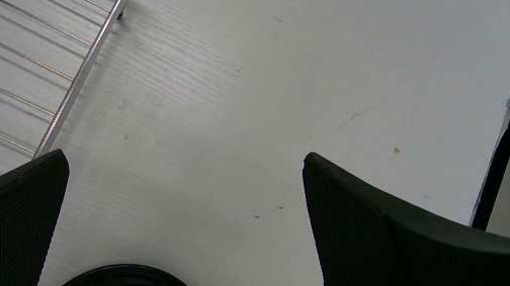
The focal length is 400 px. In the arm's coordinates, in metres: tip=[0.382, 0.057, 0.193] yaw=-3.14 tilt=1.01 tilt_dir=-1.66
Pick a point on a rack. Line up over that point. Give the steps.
Rack: at (2, 0)
Where the gripper would land: (161, 162)
Error right in the image ~ -0.132 m
Error up in the image ~ 0.128 m
Image right, in the arm's axes = (cos(yaw), sin(yaw)) = (cos(-3.14), sin(-3.14)) = (-1.000, -0.002)
Image up, in the arm's axes = (-sin(yaw), cos(yaw)) = (0.002, -1.000)
Move = error right * image right + error up * image up = -0.132 * (-1.000, -0.002) + 0.128 * (0.002, -1.000) = (0.132, -0.128) m
Target = tip + move = (0.382, 0.057) + (0.132, -0.128) = (0.514, -0.071) m
Distance to move = sqrt(0.132**2 + (-0.128)**2) = 0.184 m
Lined up before moving (within 0.02 m)? 0.184 >= 0.02, so no
